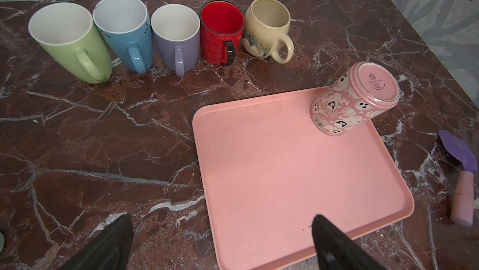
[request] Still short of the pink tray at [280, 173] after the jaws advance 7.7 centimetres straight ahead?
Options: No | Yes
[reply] Yes
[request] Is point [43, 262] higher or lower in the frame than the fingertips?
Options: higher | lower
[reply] lower
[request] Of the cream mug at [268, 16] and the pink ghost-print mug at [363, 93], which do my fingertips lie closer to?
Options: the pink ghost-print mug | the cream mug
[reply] the pink ghost-print mug
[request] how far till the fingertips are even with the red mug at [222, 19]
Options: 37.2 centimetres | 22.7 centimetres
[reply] 37.2 centimetres
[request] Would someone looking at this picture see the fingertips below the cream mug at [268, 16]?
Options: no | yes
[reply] yes
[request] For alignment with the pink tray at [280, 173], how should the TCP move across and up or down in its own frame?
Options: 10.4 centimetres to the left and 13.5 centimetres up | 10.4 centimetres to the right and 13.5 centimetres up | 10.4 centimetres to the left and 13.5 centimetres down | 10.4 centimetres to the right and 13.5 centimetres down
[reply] 10.4 centimetres to the right and 13.5 centimetres down
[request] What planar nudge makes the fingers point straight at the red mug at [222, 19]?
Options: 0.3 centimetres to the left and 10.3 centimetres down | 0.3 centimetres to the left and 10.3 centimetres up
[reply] 0.3 centimetres to the left and 10.3 centimetres up
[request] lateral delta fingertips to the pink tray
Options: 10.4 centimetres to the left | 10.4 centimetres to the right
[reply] 10.4 centimetres to the right
